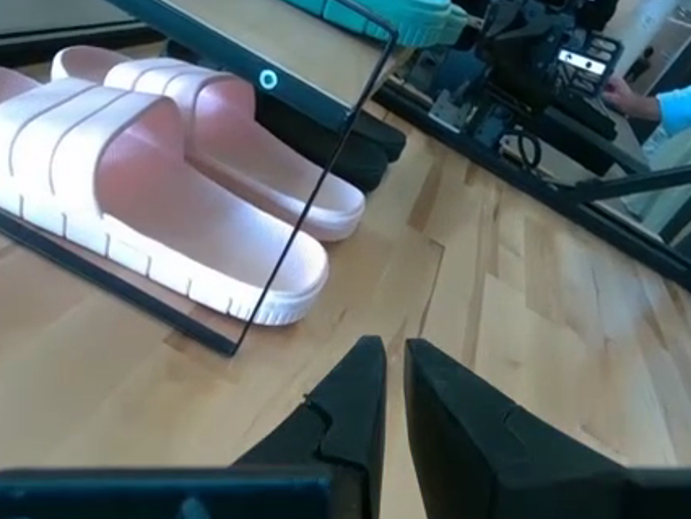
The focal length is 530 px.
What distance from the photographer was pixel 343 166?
425mm

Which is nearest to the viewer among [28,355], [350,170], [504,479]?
[504,479]

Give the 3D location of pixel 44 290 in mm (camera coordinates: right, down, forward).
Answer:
(-137, 14, 239)

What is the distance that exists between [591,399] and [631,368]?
73mm

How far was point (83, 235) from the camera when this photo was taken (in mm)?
267

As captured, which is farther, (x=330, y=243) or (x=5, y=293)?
(x=330, y=243)

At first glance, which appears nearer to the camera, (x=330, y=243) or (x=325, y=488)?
(x=325, y=488)

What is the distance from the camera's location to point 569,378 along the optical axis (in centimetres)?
35.7

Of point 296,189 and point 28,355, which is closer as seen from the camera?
point 28,355

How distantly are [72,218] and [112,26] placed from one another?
26.1 cm

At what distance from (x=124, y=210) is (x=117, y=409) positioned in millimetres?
125

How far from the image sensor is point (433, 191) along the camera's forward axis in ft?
1.557

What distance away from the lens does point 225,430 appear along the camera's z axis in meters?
0.229

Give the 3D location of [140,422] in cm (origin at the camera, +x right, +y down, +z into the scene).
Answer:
(-8.4, 6.7, 21.5)

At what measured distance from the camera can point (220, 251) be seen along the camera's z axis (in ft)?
0.997

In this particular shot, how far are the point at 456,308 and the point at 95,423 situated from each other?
235 mm

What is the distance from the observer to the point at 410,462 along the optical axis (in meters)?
0.257

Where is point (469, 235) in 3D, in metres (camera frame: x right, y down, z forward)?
(0.104, -0.020, 0.442)

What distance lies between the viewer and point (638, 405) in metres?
0.365

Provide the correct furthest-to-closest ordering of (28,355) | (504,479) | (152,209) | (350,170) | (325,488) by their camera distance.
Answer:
(350,170) → (152,209) → (28,355) → (504,479) → (325,488)

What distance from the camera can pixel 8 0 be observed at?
1.333ft

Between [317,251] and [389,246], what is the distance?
8.3cm

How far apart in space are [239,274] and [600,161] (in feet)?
2.011
